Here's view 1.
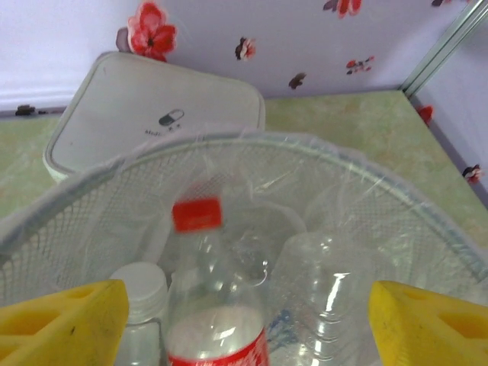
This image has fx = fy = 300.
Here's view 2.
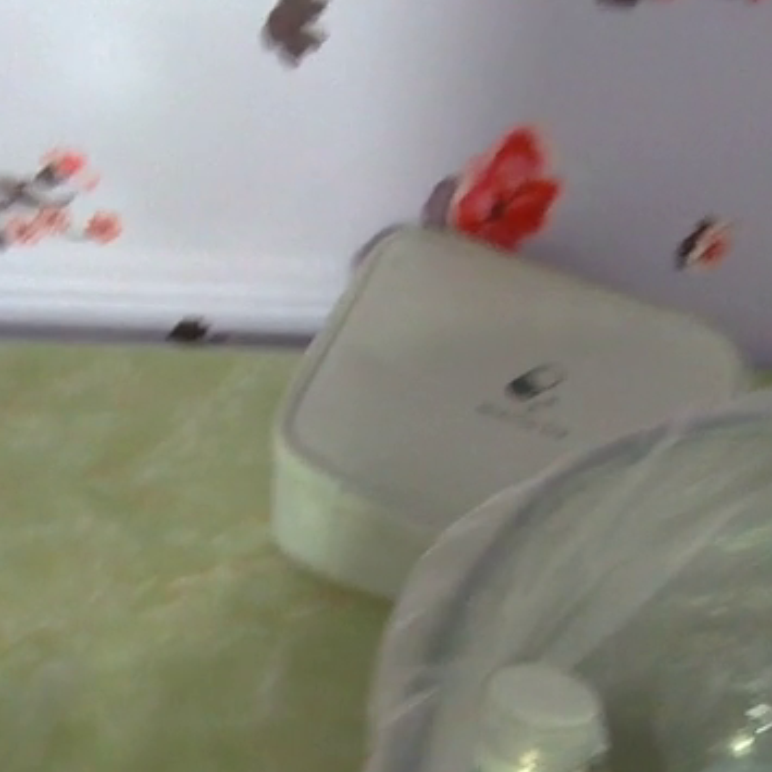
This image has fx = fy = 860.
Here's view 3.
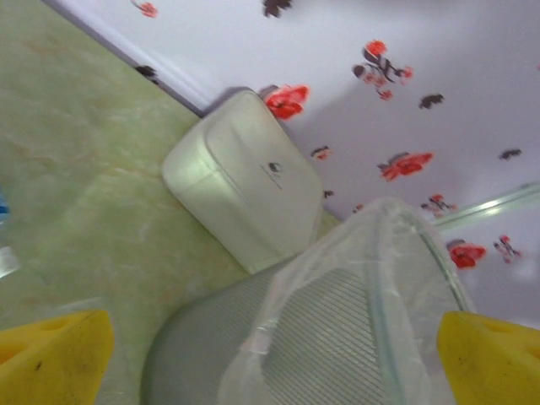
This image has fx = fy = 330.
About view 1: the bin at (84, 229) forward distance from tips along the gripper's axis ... 45mm
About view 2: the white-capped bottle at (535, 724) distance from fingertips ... 206mm
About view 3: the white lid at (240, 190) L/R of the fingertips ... left
